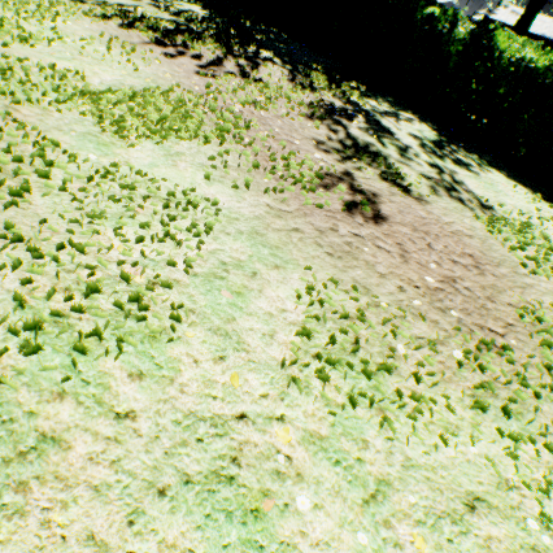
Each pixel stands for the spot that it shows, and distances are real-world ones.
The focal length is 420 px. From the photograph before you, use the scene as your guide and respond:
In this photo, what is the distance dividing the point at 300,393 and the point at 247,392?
40 cm

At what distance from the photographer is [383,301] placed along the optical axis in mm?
4236

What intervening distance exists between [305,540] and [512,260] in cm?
470

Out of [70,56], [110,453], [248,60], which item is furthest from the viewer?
[248,60]

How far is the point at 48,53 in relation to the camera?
5.80 meters

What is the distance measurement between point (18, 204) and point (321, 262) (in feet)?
9.35

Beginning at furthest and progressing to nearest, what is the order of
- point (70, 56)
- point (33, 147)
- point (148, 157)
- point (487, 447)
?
1. point (70, 56)
2. point (148, 157)
3. point (33, 147)
4. point (487, 447)

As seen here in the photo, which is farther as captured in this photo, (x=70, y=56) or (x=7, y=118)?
(x=70, y=56)

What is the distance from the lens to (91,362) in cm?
255

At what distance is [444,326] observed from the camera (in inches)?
169

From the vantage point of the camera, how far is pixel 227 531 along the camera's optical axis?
2265 mm

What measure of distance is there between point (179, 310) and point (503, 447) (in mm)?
2610

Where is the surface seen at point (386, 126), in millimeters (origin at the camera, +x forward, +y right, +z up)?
(8742, 2288, 3204)

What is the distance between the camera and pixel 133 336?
2.81 metres

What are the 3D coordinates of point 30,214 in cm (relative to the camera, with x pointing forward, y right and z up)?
(327, -207, 52)

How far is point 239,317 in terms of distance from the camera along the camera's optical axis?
132 inches

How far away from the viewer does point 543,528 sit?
3063 millimetres

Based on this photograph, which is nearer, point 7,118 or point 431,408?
point 431,408

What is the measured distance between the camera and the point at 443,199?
660 centimetres

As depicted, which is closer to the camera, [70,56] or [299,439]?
[299,439]

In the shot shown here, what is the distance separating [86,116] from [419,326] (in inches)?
178

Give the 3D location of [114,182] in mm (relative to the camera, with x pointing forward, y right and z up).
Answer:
(4075, -1680, 983)

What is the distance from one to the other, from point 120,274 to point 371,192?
4.01 m
